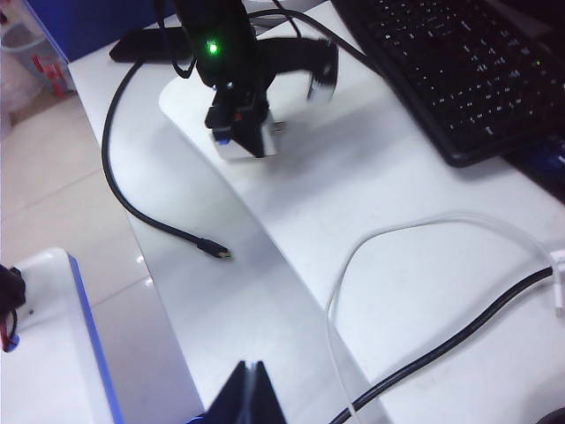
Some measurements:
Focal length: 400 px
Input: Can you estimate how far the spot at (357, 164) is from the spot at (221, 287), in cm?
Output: That's roughly 20.1 cm.
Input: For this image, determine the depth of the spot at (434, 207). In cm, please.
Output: Looks like 39.2 cm.
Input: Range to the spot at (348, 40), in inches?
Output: I'd say 22.1 in.
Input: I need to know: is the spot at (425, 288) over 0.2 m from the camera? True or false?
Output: True.
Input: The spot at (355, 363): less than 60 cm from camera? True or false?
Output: True.
